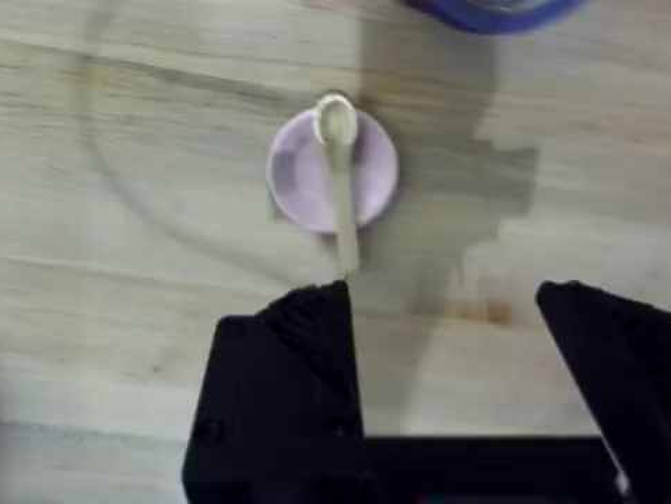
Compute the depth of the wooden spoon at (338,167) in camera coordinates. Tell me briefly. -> Somewhere near 30.2 centimetres.
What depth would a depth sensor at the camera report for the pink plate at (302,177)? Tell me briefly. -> Around 31.5 centimetres.
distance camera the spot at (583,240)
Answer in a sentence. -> The camera is 34.7 centimetres from the spot at (583,240).
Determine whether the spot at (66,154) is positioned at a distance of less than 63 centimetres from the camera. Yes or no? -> yes
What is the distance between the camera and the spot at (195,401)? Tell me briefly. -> 38.6 centimetres from the camera.
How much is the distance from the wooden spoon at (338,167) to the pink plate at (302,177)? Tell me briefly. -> Just about 2.7 centimetres.
